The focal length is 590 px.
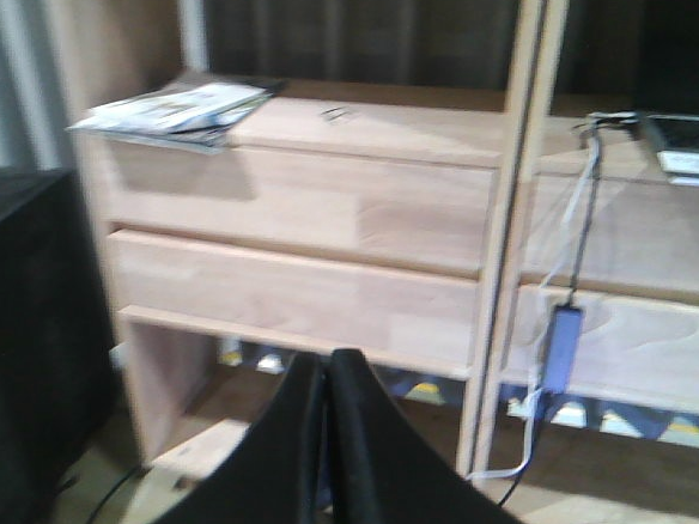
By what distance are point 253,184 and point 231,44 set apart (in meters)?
0.437

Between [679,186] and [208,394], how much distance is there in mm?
983

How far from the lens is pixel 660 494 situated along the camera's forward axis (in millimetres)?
1079

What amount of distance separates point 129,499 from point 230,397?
10.64 inches

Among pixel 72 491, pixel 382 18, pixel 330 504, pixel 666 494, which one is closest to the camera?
pixel 330 504

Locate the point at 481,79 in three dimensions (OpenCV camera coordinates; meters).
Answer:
(0.225, -0.312, 1.011)

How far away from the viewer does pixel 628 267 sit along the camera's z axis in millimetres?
715

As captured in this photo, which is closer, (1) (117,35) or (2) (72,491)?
(1) (117,35)

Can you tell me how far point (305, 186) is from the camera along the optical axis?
76.3 cm

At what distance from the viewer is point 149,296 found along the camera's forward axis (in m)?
0.923

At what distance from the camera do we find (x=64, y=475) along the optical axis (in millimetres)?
1205

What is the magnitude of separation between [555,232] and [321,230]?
0.293 meters

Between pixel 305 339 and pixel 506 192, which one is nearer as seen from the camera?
pixel 506 192

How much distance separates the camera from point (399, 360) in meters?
0.857

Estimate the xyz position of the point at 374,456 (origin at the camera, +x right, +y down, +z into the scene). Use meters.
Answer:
(0.003, 0.026, 0.079)

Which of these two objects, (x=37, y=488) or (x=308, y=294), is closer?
(x=308, y=294)

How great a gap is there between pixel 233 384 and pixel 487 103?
0.809m

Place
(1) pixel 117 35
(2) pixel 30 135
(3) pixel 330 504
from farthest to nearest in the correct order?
(2) pixel 30 135
(1) pixel 117 35
(3) pixel 330 504

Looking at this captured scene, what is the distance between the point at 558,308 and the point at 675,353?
159 mm

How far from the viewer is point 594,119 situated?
2.528ft

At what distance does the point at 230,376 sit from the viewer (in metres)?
1.328

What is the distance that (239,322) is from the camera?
2.962 ft

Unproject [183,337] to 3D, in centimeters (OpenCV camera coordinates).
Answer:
(-32.9, 15.1, 116.6)
